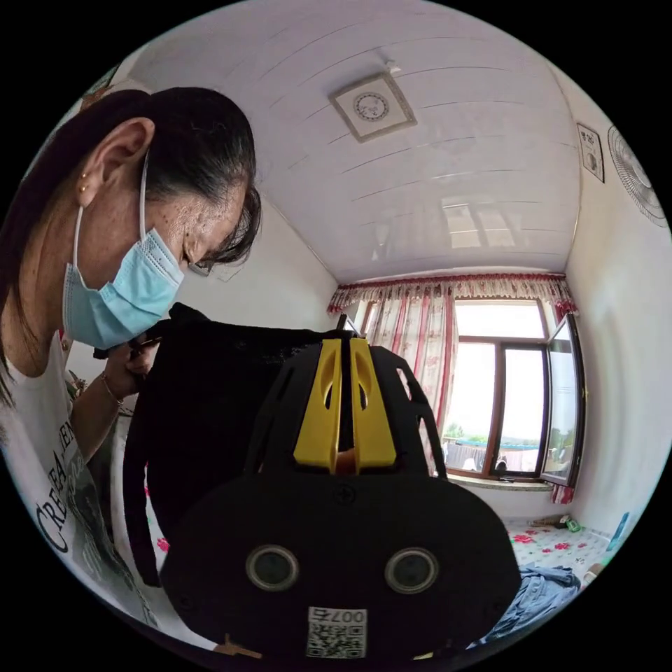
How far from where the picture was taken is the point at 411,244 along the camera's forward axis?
196.1 centimetres

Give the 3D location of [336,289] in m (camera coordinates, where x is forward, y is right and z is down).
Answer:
(2.917, 0.007, -0.801)

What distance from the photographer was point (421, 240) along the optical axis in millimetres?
1861

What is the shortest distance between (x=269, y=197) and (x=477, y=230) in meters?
2.232

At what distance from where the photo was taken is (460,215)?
55.65 inches

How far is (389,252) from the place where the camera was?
85.49 inches

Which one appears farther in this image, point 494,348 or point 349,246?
point 349,246

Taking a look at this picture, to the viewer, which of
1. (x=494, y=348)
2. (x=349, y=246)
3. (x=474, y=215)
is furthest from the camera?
(x=349, y=246)

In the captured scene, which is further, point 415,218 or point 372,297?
point 372,297

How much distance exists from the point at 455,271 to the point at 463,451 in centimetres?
201.9

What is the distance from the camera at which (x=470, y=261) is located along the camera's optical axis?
1.840 metres

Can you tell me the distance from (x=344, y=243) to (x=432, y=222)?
106.7cm

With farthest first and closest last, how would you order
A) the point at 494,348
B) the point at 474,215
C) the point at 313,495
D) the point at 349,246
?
the point at 349,246 → the point at 494,348 → the point at 474,215 → the point at 313,495

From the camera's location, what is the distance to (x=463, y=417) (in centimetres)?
170.4

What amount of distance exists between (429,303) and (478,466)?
1.875 metres

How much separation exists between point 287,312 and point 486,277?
7.836 feet

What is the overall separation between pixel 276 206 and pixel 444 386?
267.2 cm

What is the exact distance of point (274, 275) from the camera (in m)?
2.035

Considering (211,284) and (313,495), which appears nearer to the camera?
(313,495)

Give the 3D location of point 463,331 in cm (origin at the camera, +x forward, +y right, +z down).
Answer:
(201.0, 149.4, -12.6)

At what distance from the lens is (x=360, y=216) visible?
182.6cm

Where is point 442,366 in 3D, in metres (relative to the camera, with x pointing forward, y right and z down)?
(1.816, 1.086, 0.245)

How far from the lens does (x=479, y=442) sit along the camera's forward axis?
151.8cm
